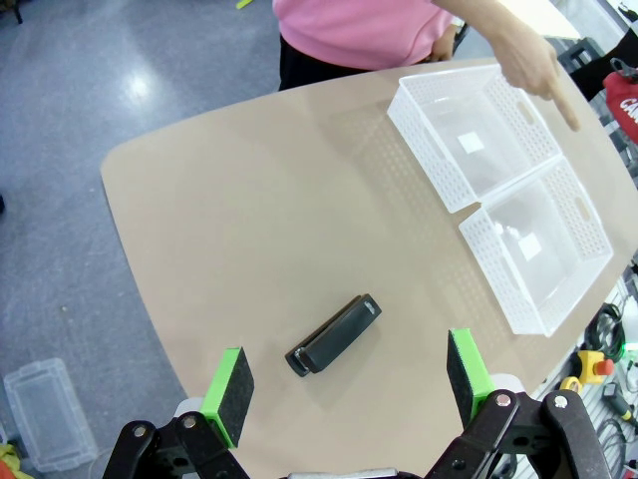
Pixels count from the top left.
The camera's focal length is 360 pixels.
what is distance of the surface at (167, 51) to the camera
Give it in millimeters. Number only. 1556
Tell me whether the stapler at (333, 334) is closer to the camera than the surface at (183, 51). Yes
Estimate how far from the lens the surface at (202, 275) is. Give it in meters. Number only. 0.407
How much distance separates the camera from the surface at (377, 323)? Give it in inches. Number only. 17.5
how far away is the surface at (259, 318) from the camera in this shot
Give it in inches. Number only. 16.1
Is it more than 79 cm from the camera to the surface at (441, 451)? No
